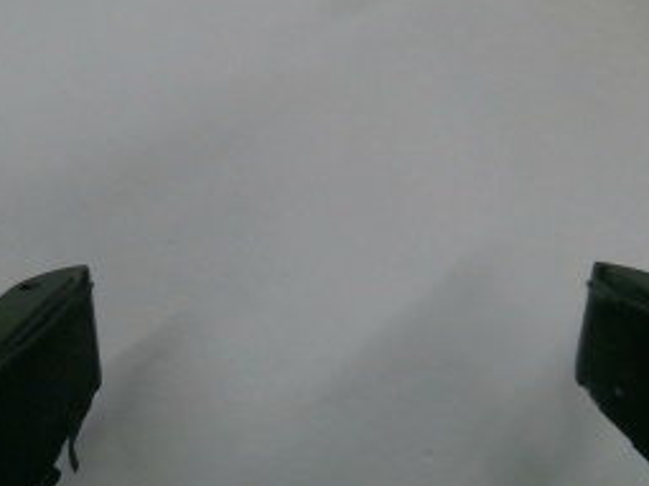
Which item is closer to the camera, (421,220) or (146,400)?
(146,400)

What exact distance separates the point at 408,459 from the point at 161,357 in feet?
0.172

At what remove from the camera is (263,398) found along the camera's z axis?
108 mm

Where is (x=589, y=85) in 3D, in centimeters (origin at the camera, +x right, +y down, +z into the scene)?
(7.5, -4.5, 16.5)

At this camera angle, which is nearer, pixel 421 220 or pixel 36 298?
pixel 36 298

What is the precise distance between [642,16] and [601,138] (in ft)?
0.194

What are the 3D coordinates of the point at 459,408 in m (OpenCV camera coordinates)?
(0.027, 0.033, 0.112)

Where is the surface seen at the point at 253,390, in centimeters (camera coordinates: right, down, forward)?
(-1.4, 2.9, 10.9)

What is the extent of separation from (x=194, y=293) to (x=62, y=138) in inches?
2.21

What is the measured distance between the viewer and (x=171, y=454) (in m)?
0.101

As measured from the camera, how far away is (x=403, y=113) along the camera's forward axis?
0.152m

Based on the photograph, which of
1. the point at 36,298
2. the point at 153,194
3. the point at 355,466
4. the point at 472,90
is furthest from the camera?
the point at 472,90

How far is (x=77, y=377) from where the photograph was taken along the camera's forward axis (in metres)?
0.079

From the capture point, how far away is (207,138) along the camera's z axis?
14.0 cm

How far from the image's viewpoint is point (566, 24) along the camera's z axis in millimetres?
178

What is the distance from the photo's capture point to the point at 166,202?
0.423 feet

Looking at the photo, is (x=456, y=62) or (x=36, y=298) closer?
(x=36, y=298)

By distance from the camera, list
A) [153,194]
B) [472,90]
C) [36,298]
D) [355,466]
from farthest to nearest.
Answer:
1. [472,90]
2. [153,194]
3. [355,466]
4. [36,298]

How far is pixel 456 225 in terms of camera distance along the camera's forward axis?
13.5cm

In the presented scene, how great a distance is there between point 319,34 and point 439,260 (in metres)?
0.080

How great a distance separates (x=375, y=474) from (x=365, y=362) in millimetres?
22

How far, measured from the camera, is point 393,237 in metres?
0.131
